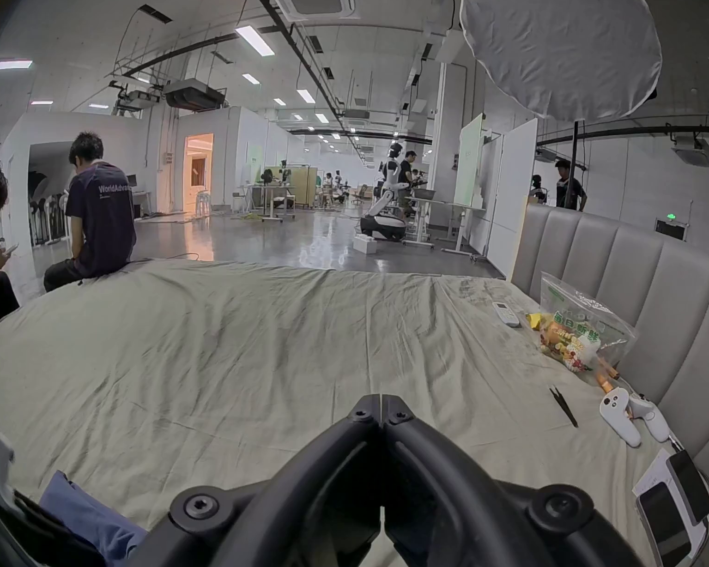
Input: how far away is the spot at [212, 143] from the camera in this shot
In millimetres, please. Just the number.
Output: 5807
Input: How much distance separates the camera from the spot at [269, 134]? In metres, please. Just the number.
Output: 6.530
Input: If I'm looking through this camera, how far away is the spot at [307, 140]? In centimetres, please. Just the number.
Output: 649.3
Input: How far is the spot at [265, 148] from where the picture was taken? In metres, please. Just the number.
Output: 6.633
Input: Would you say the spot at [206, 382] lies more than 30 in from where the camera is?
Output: no
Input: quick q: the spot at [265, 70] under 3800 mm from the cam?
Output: no
